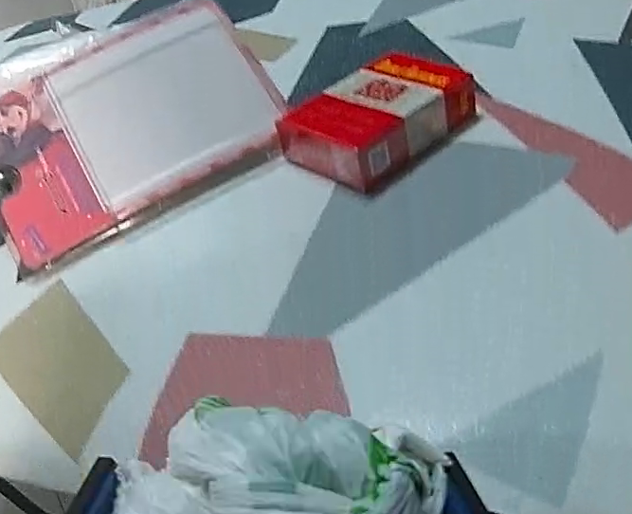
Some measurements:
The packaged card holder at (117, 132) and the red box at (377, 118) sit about 12.9 cm from each other.
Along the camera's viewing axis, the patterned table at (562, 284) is 19.9 cm out.
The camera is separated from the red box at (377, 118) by 26.1 cm.
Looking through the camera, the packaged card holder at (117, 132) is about 28.0 cm away.
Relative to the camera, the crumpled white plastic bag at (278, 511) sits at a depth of 9.3 cm.
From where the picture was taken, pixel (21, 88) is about 27.7 cm away.
